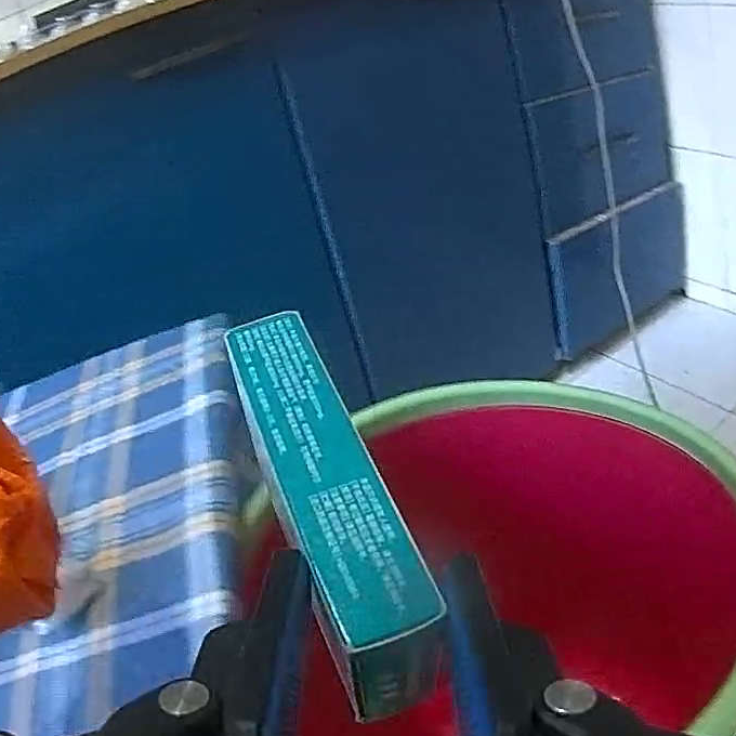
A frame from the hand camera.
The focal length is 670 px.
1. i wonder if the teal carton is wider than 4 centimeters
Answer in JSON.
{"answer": false}
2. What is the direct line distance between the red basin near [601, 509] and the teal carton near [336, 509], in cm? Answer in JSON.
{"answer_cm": 26.3}
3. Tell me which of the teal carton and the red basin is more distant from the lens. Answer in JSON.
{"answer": "red basin"}
